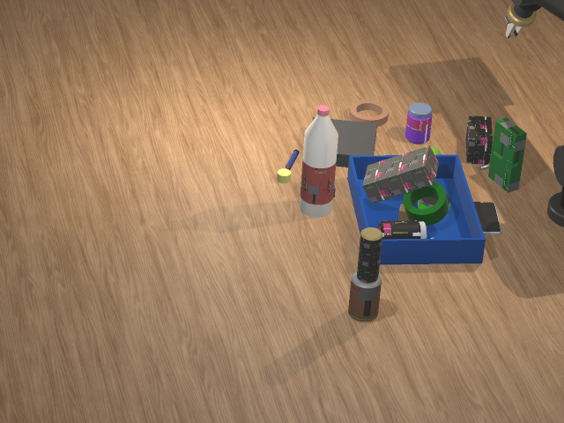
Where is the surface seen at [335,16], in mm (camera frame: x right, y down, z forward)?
(167, -613, 5866)

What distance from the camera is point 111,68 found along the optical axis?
5.526 metres

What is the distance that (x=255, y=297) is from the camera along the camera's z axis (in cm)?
463.6

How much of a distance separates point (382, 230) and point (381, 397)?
23.14 inches

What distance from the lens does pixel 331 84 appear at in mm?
5518

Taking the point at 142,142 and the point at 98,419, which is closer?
the point at 98,419

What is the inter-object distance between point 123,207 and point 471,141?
3.226 ft

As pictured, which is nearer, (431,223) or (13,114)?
(431,223)

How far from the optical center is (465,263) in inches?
189.05

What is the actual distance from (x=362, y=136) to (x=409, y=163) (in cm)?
36.0

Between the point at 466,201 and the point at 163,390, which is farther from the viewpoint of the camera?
the point at 466,201

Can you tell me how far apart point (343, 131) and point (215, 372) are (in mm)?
1079

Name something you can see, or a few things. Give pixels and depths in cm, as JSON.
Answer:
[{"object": "box", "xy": [400, 174], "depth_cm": 485.5}, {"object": "bottle", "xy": [319, 166], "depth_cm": 484.8}]

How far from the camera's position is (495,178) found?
5.117 meters

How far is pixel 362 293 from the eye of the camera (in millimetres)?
4524

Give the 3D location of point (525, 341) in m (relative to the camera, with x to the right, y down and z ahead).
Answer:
(0.593, 0.316, 4.548)

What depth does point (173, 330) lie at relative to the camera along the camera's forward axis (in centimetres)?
451.1

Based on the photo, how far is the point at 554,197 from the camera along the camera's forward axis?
5.014 meters
